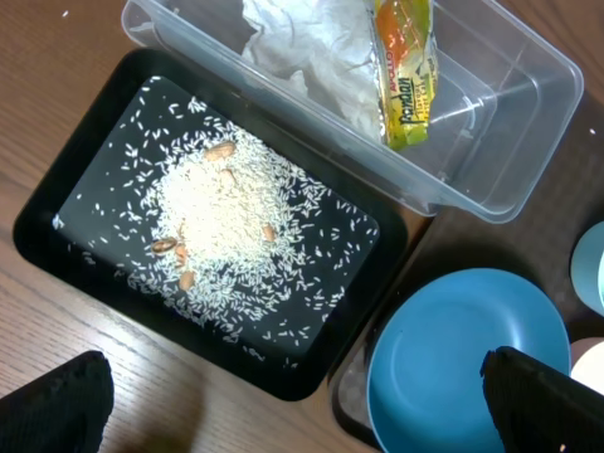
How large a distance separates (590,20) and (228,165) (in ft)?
1.306

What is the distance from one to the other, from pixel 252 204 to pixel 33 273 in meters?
0.191

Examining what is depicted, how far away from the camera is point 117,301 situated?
0.343 meters

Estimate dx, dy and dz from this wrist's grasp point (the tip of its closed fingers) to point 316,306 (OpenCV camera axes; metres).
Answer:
(0.016, 0.040, 0.285)

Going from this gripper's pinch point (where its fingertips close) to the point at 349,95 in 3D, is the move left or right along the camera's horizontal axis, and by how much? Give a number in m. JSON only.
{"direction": "right", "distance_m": 0.042}

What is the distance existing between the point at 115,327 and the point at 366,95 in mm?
292

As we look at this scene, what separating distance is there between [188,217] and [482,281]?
0.909 feet

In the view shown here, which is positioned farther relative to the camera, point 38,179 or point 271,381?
point 271,381

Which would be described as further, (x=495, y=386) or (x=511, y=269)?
(x=511, y=269)

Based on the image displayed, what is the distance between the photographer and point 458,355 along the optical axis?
1.352 feet

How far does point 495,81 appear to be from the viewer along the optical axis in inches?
14.61

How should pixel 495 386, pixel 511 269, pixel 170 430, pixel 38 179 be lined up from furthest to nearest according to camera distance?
pixel 511 269
pixel 170 430
pixel 38 179
pixel 495 386

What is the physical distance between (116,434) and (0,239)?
0.195 metres

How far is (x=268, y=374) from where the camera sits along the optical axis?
37.4 centimetres

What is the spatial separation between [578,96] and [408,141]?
0.126 metres

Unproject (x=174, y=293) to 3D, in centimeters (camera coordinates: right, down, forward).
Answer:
(-11.2, 5.9, 35.5)

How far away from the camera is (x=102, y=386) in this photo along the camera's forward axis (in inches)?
3.56

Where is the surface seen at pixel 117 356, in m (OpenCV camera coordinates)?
(-0.161, 0.114, 0.352)

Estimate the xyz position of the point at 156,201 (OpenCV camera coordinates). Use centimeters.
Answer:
(-12.4, -2.1, 34.5)

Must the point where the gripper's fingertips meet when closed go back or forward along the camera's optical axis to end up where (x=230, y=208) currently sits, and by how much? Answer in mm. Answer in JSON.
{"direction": "forward", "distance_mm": 262}

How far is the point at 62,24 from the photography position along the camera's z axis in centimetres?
32.4

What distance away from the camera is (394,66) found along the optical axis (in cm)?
32.8

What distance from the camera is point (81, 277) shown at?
0.337m

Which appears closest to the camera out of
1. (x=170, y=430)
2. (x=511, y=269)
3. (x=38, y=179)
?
(x=38, y=179)

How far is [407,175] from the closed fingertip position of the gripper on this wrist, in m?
0.253

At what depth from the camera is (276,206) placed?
36.5cm
